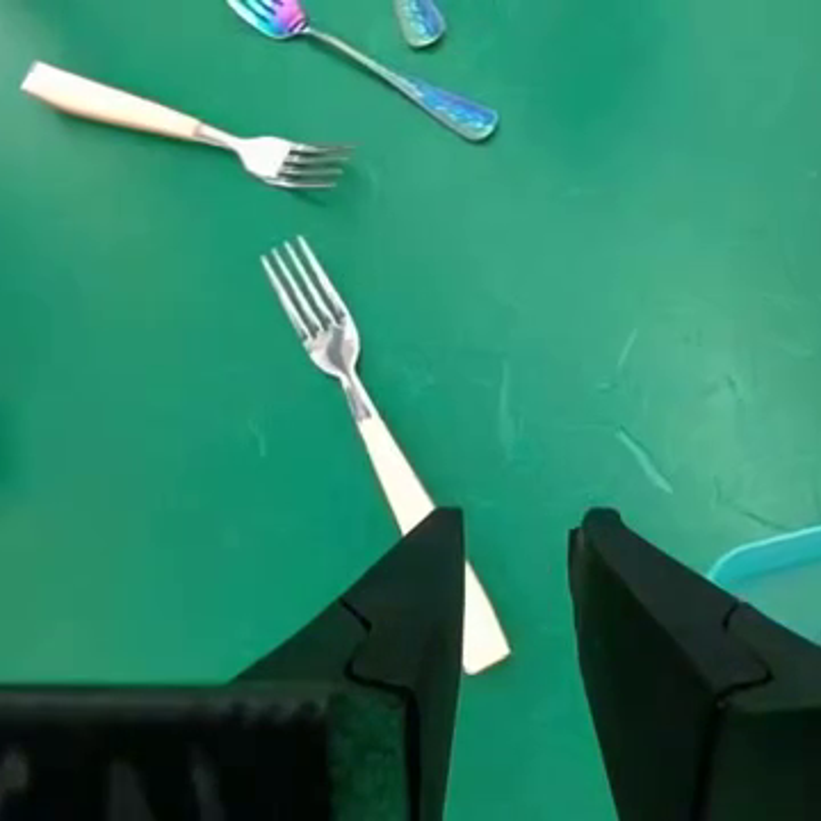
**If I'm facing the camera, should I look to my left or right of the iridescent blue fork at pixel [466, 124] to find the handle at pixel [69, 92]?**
right

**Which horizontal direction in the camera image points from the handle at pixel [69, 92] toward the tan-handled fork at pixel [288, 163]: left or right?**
right

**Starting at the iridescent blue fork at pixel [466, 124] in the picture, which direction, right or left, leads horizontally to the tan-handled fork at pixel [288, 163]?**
left

